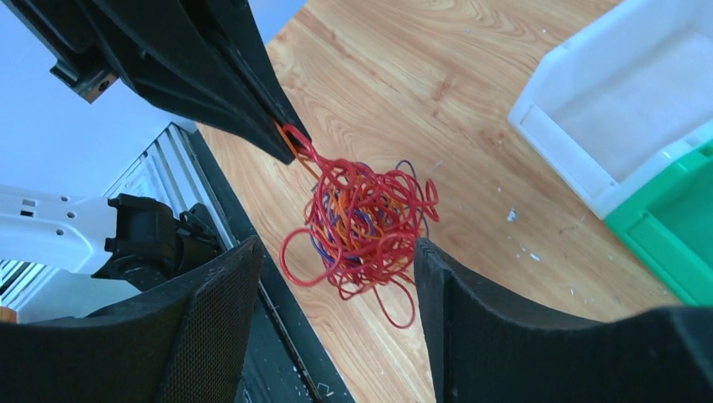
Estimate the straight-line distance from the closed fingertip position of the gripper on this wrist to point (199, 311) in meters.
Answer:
0.070

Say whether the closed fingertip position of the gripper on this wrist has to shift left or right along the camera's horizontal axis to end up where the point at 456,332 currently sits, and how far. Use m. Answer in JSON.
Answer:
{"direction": "right", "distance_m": 0.032}

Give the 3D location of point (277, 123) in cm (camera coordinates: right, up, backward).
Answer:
(-3.6, 3.6, -17.3)

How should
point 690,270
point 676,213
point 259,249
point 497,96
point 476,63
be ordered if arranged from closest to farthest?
point 259,249
point 690,270
point 676,213
point 497,96
point 476,63

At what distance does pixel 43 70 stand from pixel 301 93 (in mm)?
359

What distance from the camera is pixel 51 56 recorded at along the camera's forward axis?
49.4 cm

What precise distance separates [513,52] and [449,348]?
1.261ft

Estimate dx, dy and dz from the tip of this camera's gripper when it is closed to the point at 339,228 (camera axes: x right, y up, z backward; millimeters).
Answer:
(-2, 3, -51)

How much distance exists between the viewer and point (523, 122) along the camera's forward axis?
319 mm

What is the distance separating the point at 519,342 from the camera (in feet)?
0.184

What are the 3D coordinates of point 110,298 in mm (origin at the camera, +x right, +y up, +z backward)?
(-379, -155, -560)

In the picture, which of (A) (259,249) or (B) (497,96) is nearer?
(A) (259,249)

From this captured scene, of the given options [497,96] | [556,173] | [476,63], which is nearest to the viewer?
[556,173]

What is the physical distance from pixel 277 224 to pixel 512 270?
275 mm

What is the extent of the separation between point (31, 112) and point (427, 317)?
0.658 m

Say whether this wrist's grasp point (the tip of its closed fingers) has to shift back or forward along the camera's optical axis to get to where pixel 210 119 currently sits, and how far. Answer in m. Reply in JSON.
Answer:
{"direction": "forward", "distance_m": 0.029}

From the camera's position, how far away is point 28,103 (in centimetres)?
51.5

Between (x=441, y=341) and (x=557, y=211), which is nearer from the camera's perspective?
(x=441, y=341)

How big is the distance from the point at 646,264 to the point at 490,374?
0.259 metres

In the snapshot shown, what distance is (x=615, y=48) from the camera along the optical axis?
0.298 m

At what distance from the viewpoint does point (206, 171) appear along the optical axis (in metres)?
0.572

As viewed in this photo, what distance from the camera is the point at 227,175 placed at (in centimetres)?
53.2

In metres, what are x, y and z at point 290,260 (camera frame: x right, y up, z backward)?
(-0.074, -0.073, -0.428)

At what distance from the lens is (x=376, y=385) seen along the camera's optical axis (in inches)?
13.20

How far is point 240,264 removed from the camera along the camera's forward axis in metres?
0.119

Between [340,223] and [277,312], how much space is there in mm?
264
